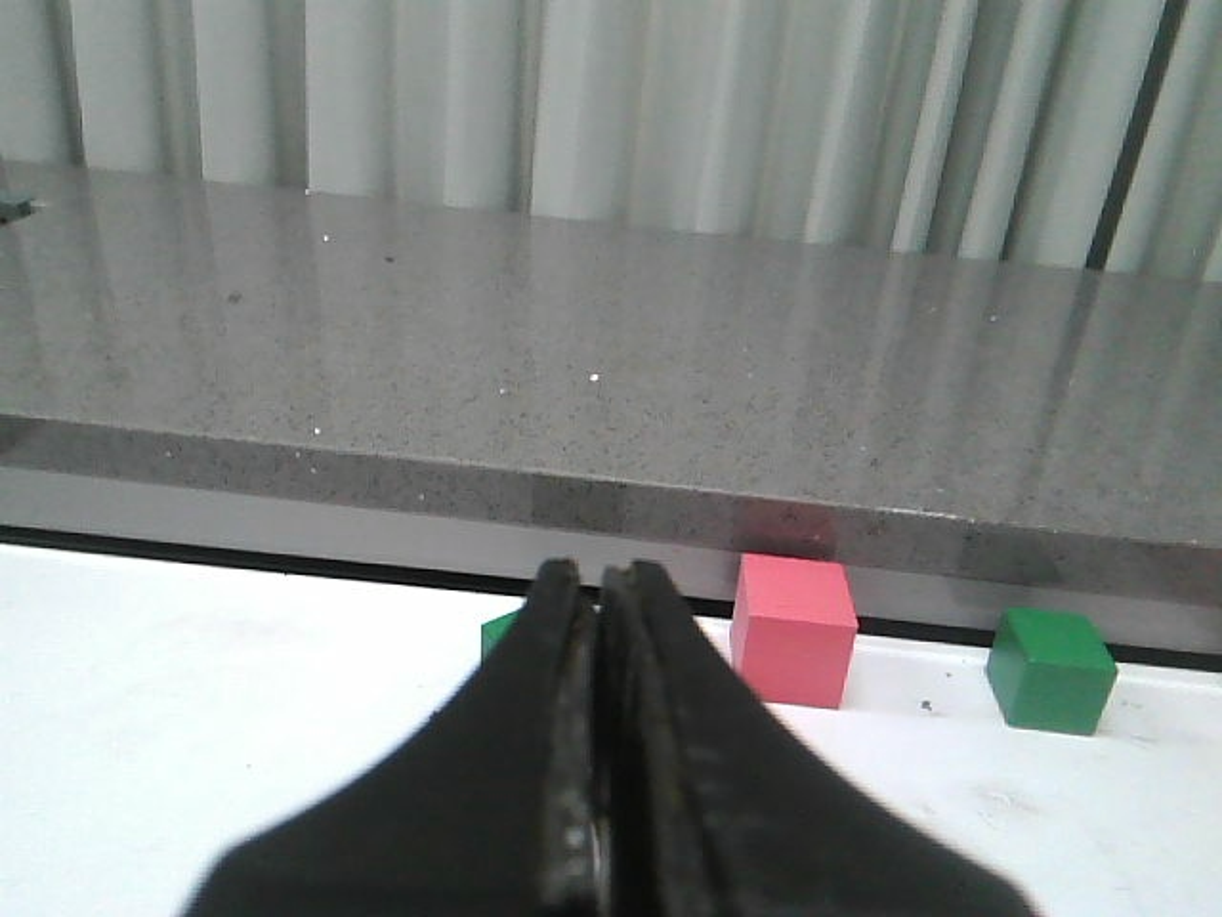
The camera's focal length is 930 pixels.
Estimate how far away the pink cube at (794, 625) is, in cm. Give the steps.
True size ≈ 8.0 cm
Opposite edges: (785, 701), (802, 560)
Size in pixels = √((802 − 785)² + (701 − 560)²) = 142 px
Distance from the camera = focal length × true size / size in pixels = 930 × 8.0 / 142 = 52.4 cm
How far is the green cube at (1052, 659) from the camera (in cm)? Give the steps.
True size ≈ 6.7 cm
Opposite edges: (1044, 730), (1058, 613)
Size in pixels = √((1058 − 1044)² + (730 − 613)²) = 118 px
Distance from the camera = focal length × true size / size in pixels = 930 × 6.7 / 118 = 52.8 cm
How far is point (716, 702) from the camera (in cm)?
8.5
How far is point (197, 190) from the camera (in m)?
1.11
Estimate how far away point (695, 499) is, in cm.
56.4
